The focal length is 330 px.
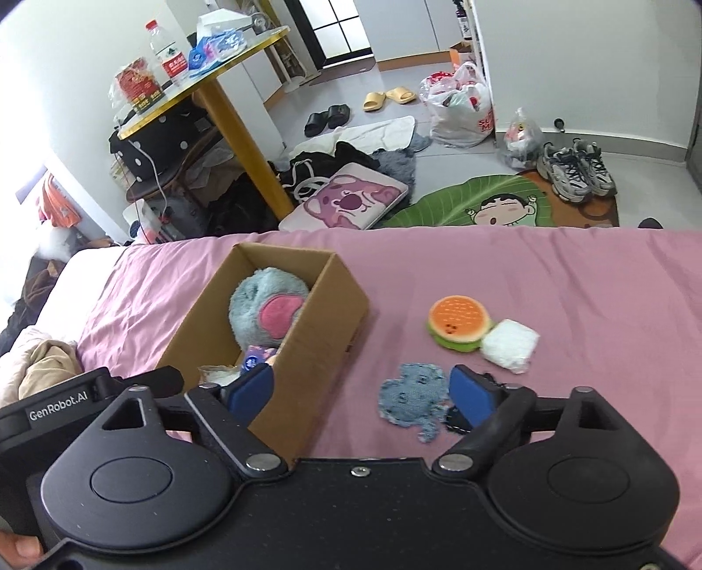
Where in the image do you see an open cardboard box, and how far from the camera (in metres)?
(316, 351), 0.270 metres

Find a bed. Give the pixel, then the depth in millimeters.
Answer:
(571, 281), 285 millimeters

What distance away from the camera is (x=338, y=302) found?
28.9 cm

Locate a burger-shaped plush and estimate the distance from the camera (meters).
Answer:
(459, 322), 0.281 meters

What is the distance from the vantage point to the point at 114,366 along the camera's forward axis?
1.475ft

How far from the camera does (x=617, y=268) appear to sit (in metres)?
0.269

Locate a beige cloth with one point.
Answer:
(48, 362)

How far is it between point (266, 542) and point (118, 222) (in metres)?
1.654

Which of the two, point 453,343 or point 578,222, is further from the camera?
point 578,222

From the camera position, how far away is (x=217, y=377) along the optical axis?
12.43 inches

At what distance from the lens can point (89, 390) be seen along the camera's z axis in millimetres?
107

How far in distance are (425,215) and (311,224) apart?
0.370 meters

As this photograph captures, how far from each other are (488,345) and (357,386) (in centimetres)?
12.9

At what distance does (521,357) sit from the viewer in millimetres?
246

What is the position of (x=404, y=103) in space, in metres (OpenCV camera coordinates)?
(0.237, -1.011, 1.564)

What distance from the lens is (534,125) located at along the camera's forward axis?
2.991 ft

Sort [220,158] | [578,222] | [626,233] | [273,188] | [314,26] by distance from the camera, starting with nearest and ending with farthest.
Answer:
[626,233]
[578,222]
[273,188]
[220,158]
[314,26]

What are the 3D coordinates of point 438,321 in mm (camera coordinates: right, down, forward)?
(71, 30, 292)

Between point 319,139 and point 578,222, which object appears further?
point 319,139

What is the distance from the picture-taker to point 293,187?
3.930 feet

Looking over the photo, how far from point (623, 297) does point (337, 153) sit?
48.88 inches
